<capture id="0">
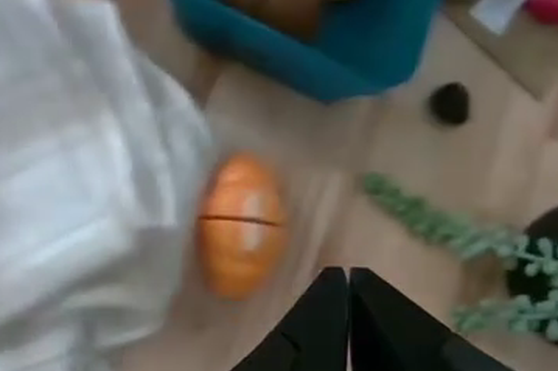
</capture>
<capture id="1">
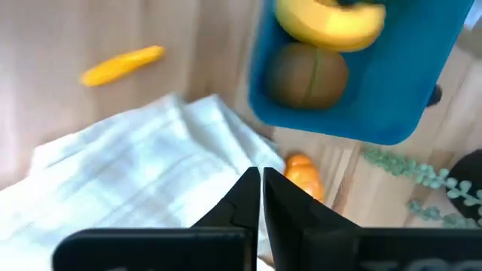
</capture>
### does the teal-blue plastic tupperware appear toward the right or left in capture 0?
right

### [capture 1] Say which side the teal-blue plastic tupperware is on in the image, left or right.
right

